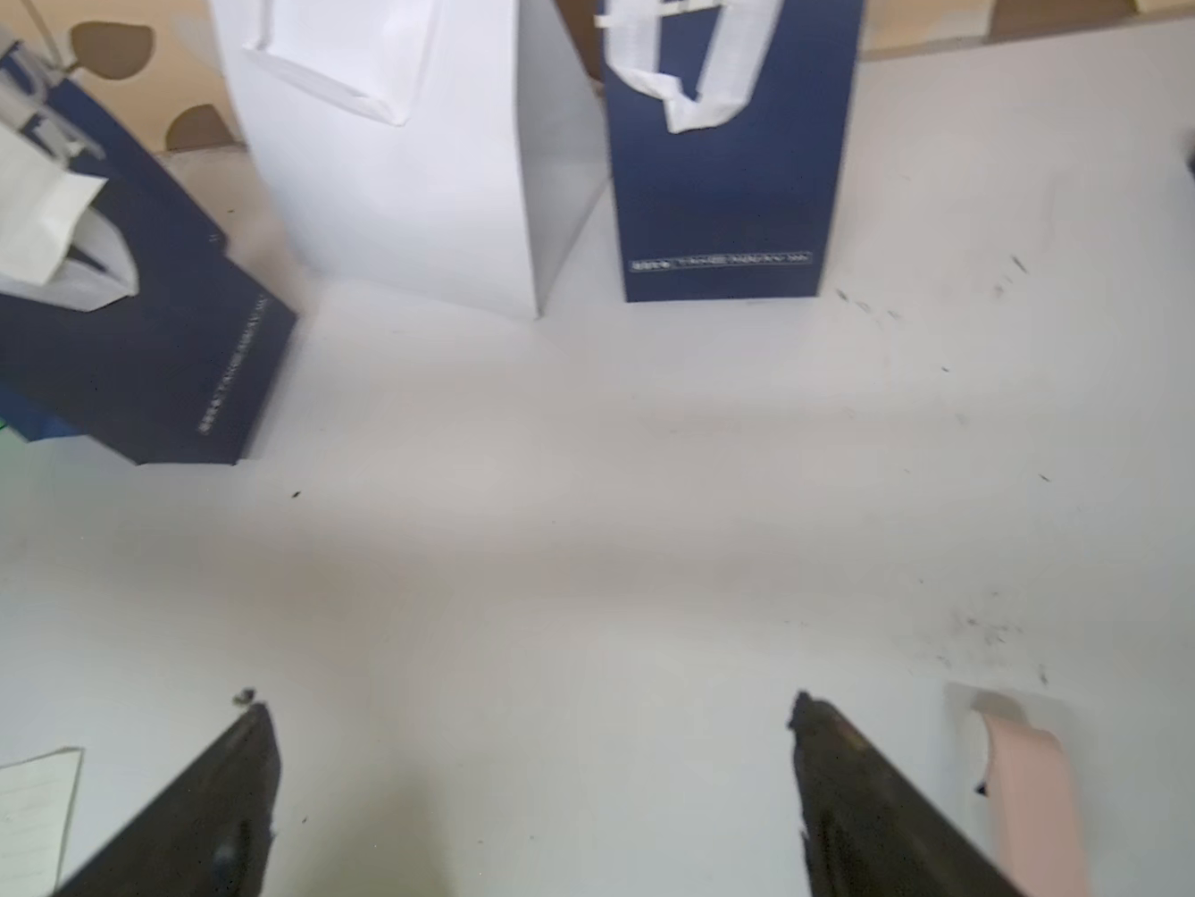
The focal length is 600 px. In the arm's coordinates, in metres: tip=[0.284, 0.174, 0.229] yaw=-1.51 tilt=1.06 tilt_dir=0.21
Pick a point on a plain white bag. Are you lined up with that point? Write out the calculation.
Plain white bag: at (420, 110)
Spot straight below the gripper: (650, 799)
Error right in the image ≈ -0.090 m
Error up in the image ≈ 0.317 m
Image right, in the arm's axes = (cos(yaw), sin(yaw)) = (cos(-1.51), sin(-1.51)) = (0.061, -0.998)
Image up, in the arm's axes = (-sin(yaw), cos(yaw)) = (0.998, 0.061)
Move = error right × image right + error up × image up = -0.090 × (0.061, -0.998) + 0.317 × (0.998, 0.061) = (0.311, 0.109) m
New position = tip + move = (0.284, 0.174) + (0.311, 0.109) = (0.595, 0.283) m
Length of the move = √(0.311² + 0.109²) = 0.330 m
Lined up (within 0.02 m)? 0.330 ≥ 0.02, so no
